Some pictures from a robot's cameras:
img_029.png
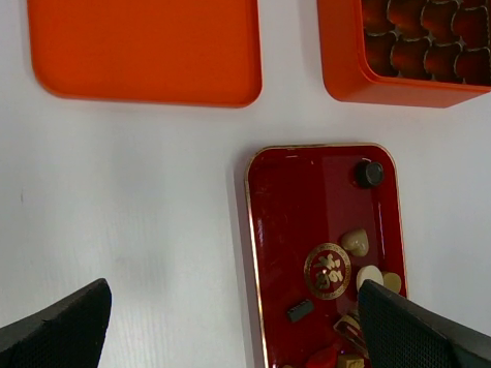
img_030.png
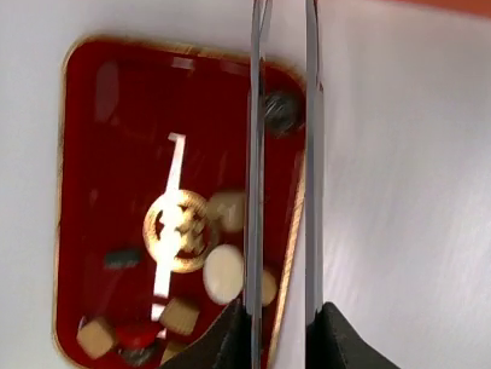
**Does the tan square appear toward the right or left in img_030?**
left

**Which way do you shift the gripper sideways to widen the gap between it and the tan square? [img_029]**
left

